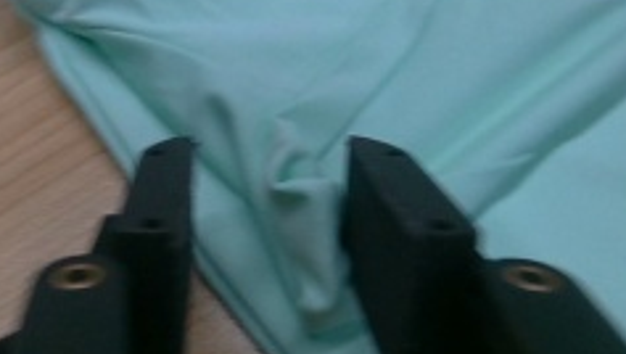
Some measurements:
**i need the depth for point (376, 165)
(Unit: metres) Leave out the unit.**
0.091

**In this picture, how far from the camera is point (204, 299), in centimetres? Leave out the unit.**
9.8

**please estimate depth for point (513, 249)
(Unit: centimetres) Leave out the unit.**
10.5

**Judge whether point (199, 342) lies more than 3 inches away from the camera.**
yes

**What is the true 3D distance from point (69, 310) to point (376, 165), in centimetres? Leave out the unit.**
5.0

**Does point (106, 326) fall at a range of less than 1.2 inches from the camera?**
no

